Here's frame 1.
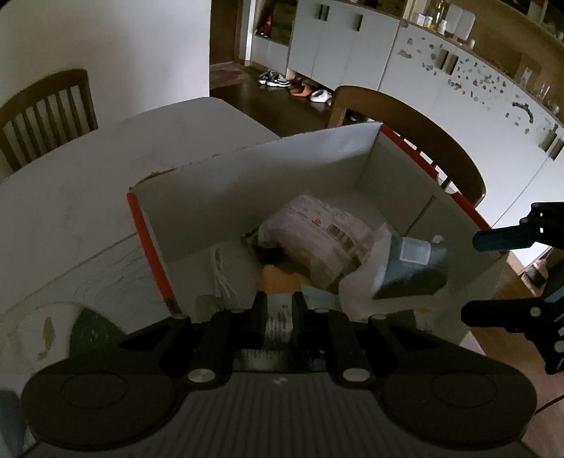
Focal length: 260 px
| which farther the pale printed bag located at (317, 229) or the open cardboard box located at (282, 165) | the open cardboard box |
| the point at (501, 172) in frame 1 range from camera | 1182 millimeters |
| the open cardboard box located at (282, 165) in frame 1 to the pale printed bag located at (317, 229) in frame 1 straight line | 75 millimeters |
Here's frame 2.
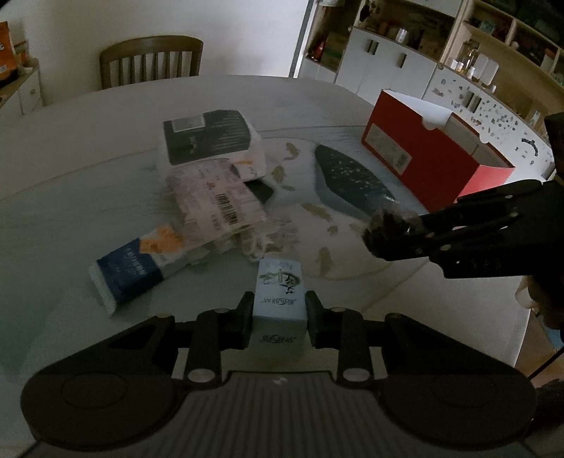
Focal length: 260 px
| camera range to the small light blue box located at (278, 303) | 133 millimeters |
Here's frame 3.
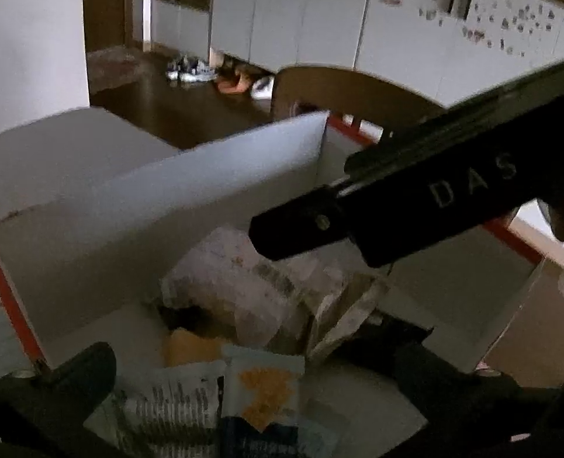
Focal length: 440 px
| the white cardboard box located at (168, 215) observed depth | 294 millimeters |
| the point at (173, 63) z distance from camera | 2500 millimeters |
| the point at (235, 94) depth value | 2458 millimeters |
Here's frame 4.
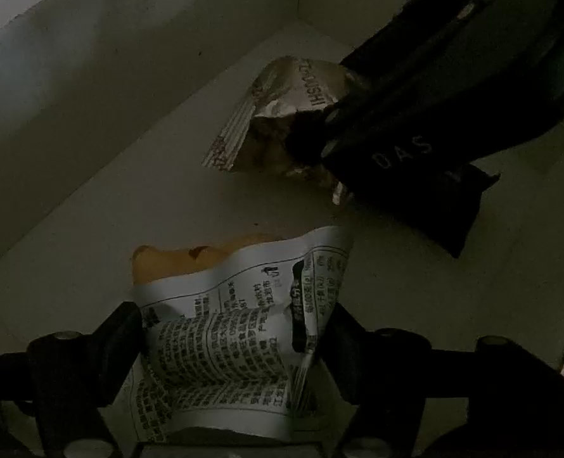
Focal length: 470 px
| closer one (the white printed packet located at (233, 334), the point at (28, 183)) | the white printed packet located at (233, 334) |
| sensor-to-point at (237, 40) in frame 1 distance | 2378 millimeters |
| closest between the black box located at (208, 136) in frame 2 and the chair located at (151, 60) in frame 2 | the black box |
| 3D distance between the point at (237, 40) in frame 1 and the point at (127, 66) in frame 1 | 2205 millimeters |
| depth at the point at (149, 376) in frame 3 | 226 millimeters |
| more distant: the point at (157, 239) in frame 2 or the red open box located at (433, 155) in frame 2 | the red open box located at (433, 155) in frame 2 |
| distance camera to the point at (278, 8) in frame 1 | 1816 millimeters |
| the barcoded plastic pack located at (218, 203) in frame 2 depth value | 207 millimeters |
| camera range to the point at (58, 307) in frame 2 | 154 millimeters |
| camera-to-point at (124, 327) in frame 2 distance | 164 millimeters |
